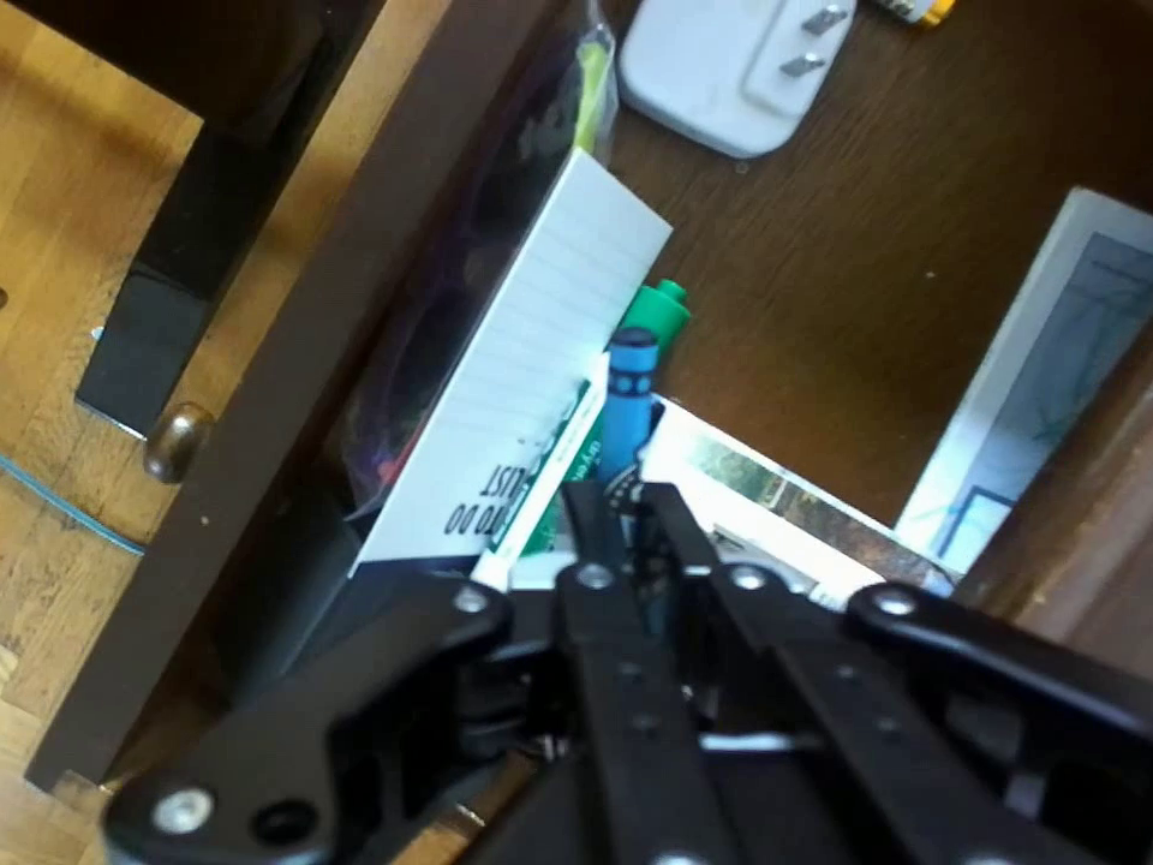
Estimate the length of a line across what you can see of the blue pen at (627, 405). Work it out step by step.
Actual size ≈ 2.6 cm
Opposite edges: (620, 474), (637, 328)
Apparent size = √((637 - 620)² + (474 - 328)²) = 147 px
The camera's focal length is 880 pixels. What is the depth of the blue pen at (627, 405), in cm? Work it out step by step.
Depth = focal length · actual size / apparent size = 880 · 2.6 / 147 = 15.6 cm
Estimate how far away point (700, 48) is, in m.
0.255
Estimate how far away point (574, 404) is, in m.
0.287
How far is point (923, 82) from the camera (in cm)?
27.2
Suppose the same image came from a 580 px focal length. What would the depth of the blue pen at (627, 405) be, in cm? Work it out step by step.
Depth = focal length · actual size / apparent size = 580 · 2.6 / 147 = 10.3 cm
